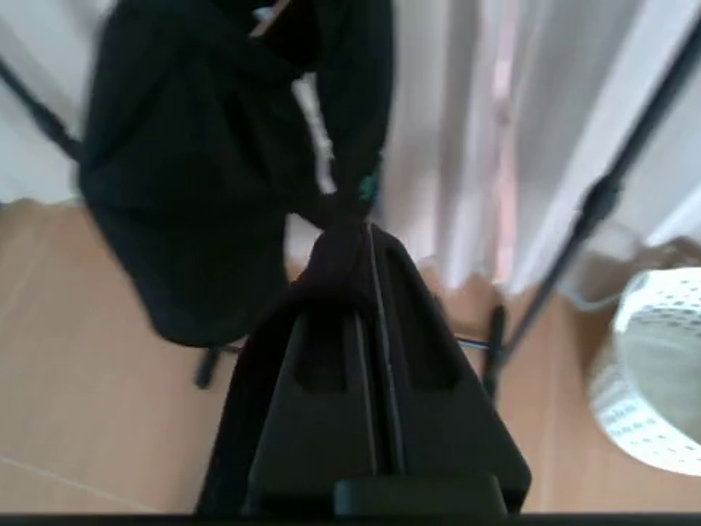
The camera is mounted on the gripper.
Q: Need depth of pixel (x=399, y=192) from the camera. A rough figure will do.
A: 105 centimeters
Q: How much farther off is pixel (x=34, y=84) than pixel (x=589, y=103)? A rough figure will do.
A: 32 centimeters
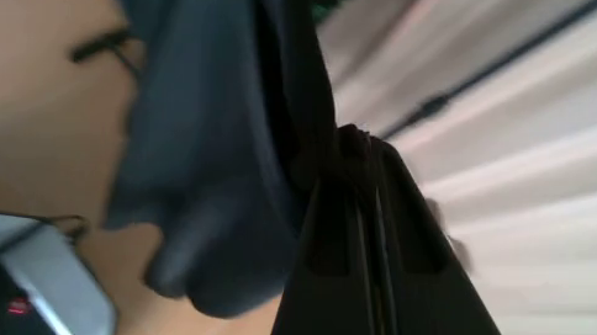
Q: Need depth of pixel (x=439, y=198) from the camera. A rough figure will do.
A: 125 centimeters
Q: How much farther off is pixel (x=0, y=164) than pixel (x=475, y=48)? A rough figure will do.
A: 28 centimeters
